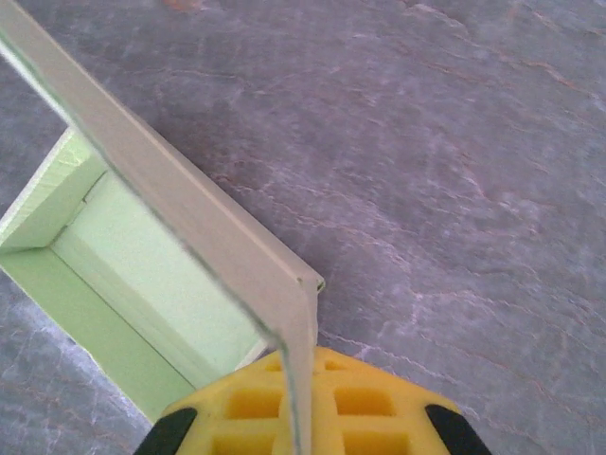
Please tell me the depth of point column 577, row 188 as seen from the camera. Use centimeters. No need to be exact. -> Approximately 22 cm.
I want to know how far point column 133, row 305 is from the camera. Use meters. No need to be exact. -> I'd say 0.22 m.
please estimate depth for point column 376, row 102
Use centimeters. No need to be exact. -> Roughly 23 cm from the viewpoint.
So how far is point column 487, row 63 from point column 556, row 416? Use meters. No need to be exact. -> approx 0.22 m
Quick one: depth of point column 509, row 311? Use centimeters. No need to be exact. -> That's 22 cm.
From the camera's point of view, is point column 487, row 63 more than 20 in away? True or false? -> false
